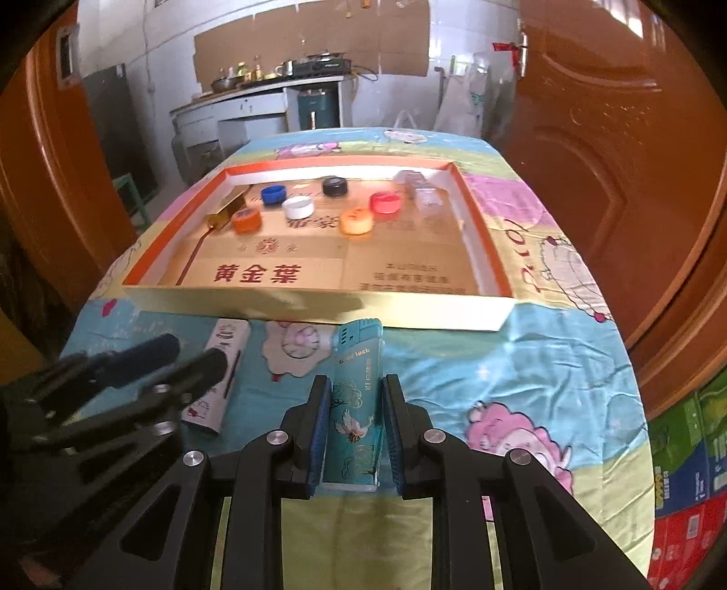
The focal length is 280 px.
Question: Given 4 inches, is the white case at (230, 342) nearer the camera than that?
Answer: No

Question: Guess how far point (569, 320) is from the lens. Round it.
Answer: Somewhere near 7 inches.

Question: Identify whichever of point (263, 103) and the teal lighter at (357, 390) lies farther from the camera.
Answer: Point (263, 103), it's more distant.

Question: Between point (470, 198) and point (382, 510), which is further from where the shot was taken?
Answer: Looks like point (470, 198).

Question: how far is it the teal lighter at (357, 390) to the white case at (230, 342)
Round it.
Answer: Just about 4 inches.

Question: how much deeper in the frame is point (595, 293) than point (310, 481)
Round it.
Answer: Depth difference is 5 inches.

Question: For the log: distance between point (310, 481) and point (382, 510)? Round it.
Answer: 3 inches

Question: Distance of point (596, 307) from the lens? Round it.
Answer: Around 7 inches.

